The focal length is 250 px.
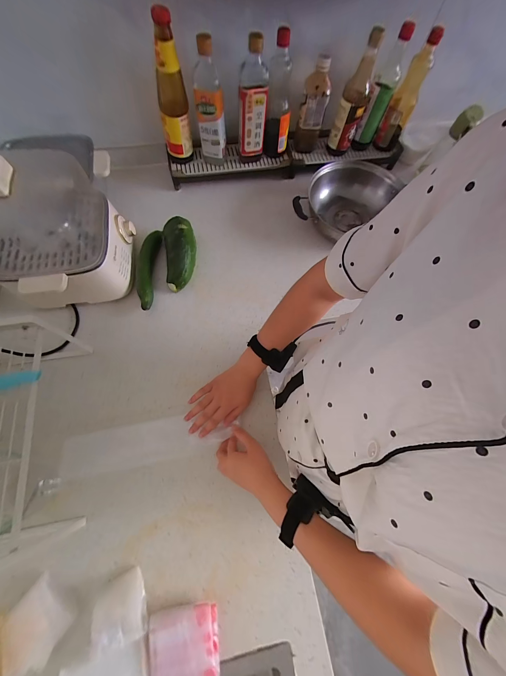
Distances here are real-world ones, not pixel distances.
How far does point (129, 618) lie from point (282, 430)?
36.8 cm

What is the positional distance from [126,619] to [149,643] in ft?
0.16

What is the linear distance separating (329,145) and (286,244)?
315 mm

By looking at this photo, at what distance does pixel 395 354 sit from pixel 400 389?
26mm

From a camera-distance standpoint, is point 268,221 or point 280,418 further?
point 268,221

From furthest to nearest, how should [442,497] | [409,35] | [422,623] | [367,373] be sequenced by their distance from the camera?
[409,35] → [422,623] → [367,373] → [442,497]

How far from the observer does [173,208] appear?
0.71 metres

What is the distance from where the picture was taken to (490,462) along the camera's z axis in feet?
0.46

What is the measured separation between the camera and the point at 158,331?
57.8 cm

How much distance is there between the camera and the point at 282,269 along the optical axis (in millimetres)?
653

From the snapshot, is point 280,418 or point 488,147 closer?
point 488,147

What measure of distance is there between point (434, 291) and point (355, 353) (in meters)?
0.08

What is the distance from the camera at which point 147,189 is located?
0.69m

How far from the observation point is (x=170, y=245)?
1.938 ft

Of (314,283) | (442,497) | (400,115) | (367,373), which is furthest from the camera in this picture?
(400,115)

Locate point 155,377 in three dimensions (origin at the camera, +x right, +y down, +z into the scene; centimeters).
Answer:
(-21.0, 8.5, 54.3)

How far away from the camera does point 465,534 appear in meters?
0.14

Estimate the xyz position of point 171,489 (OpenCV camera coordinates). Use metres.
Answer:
(-0.154, 0.284, 0.475)

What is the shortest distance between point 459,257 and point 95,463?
0.60 metres

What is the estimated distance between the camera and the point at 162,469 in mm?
481

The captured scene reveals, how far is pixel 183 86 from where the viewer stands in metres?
0.56

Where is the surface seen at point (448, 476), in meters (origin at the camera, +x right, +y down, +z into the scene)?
(0.120, 0.085, 0.154)
